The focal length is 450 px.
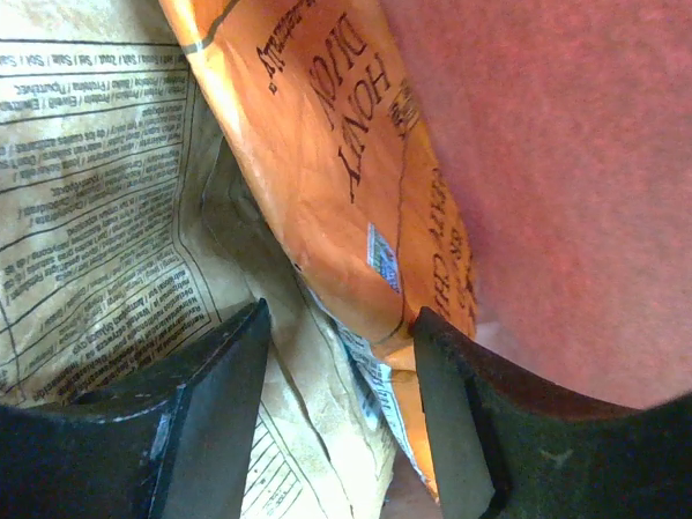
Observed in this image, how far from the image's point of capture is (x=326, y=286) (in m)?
0.120

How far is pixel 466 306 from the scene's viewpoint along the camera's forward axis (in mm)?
216

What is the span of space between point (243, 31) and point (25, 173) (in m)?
0.055

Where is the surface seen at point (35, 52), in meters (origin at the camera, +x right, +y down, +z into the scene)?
(-0.057, -0.038, 0.081)

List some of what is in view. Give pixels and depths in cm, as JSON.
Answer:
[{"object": "mustard-gold chip bag", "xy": [87, 187], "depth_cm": 9.7}, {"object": "flat orange packet", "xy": [329, 153], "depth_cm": 13.5}]

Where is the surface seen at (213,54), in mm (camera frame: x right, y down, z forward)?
(-27, -42, 92)

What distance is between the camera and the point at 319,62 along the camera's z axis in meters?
0.148

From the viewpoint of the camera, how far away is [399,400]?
0.152 metres

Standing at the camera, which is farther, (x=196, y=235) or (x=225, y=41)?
(x=196, y=235)

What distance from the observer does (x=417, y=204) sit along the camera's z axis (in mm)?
202

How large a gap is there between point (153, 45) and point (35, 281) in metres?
0.057

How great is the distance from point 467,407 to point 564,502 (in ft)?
0.099

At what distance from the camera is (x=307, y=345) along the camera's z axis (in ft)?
0.523

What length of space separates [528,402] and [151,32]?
0.107 m

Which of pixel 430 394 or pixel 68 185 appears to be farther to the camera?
pixel 430 394

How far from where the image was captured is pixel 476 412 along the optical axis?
0.256ft

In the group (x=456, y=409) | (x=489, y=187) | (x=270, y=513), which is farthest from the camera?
(x=489, y=187)

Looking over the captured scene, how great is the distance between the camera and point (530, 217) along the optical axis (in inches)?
7.57
